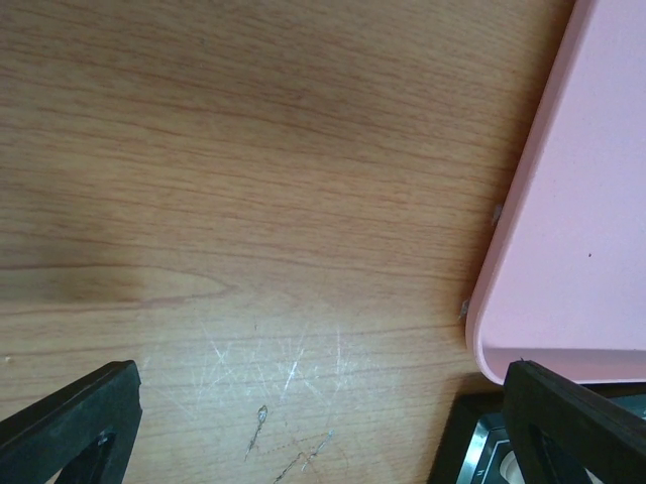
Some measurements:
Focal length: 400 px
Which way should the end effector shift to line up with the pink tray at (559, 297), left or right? Right.
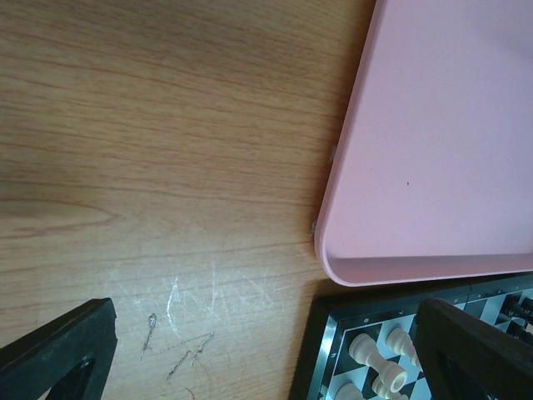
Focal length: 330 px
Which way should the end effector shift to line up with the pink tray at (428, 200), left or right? Right.
